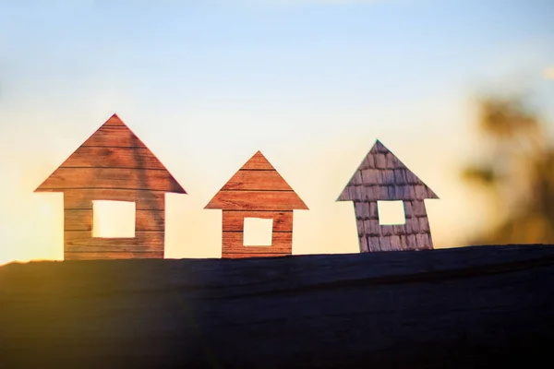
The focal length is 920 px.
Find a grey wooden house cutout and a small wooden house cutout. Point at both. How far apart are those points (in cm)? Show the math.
Grey wooden house cutout: at (389, 188), depth ≈ 53.9 cm
Small wooden house cutout: at (113, 181), depth ≈ 49.4 cm
Difference in the image plane ≈ 15.4 cm
Depth difference = 53.9 − 49.4 = 4.5 cm
Distance = √(difference in the image plane² + depth difference²) = √(15.4² + 4.5²) = 16.0 cm
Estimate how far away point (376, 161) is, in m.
0.539
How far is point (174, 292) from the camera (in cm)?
23.3
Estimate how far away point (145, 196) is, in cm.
49.6
